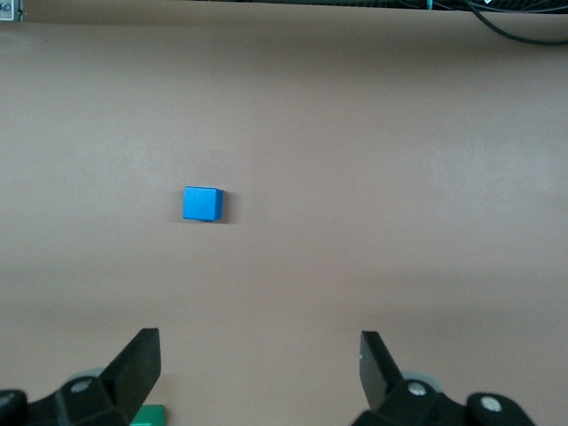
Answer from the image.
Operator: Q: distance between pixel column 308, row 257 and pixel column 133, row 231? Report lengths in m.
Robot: 0.294 metres
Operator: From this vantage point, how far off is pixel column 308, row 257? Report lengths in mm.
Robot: 566 millimetres
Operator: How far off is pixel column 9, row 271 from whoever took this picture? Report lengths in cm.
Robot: 57.8 centimetres
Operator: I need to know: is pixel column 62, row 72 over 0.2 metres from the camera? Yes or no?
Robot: yes
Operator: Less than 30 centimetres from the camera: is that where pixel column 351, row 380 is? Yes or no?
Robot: no
